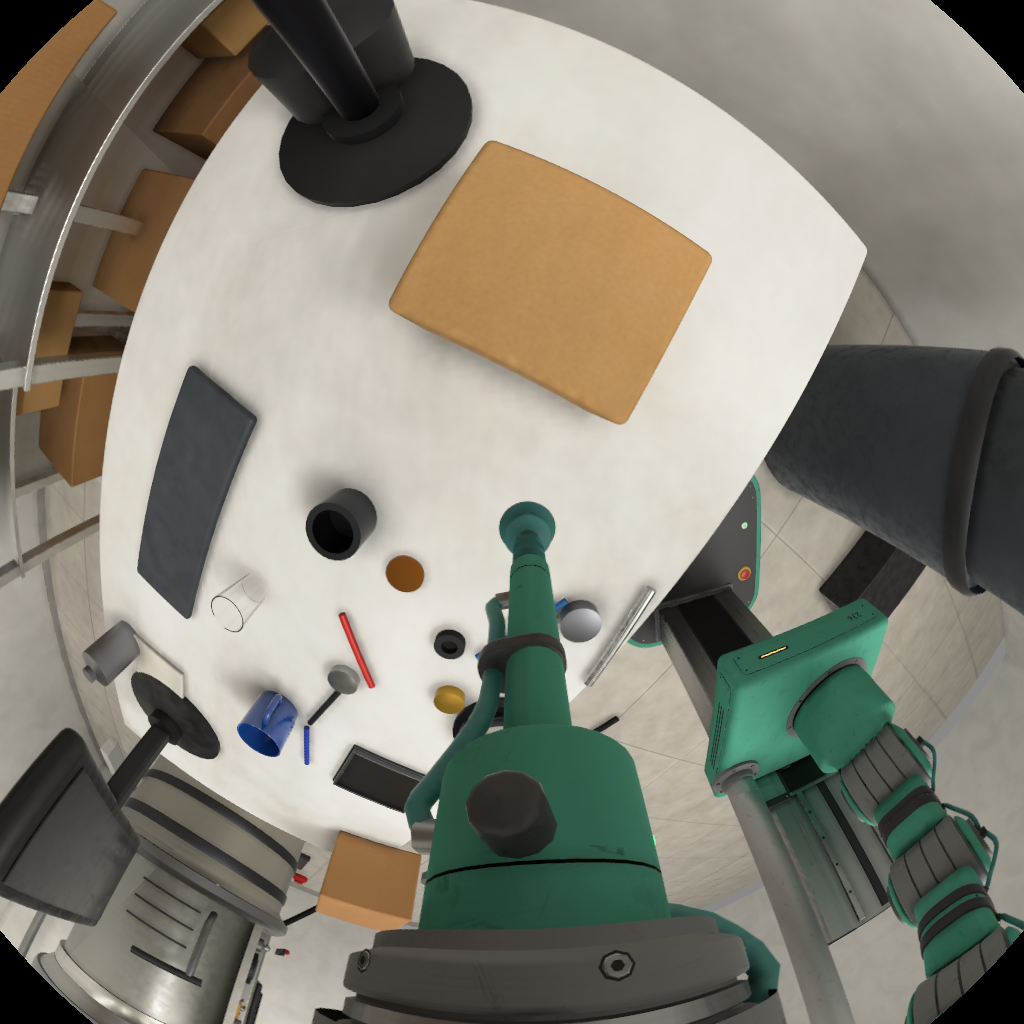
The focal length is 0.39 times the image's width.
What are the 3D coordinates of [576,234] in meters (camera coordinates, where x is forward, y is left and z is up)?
(0.258, -0.051, 0.218)

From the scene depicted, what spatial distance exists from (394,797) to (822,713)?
82.0 centimetres

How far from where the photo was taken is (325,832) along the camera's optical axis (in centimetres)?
78.9

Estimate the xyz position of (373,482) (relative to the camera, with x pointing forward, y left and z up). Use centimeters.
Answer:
(46.8, 17.0, 3.6)

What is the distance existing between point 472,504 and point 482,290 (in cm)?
26.0

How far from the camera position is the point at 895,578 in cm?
116.5

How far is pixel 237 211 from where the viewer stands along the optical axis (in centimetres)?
34.2

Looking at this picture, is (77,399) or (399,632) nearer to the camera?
(399,632)

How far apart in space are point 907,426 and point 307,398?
1.12 metres

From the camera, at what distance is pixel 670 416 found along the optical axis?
1.446 feet

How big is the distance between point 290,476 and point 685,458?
504mm

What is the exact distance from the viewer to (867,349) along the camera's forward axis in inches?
29.19

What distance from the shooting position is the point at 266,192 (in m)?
0.34

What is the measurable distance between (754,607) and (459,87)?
6.015ft

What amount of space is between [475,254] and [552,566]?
14.51 inches

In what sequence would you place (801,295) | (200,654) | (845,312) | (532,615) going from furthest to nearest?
(845,312), (200,654), (801,295), (532,615)

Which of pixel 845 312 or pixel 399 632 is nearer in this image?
pixel 399 632

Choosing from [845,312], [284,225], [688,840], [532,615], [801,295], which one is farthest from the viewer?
[688,840]

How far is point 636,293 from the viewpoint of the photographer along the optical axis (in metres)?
0.27

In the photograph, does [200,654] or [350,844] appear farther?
[350,844]

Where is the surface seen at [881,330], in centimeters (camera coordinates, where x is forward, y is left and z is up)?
(103.9, -156.4, 76.8)

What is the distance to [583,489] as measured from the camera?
0.47 meters

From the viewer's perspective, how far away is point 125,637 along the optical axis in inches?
21.20
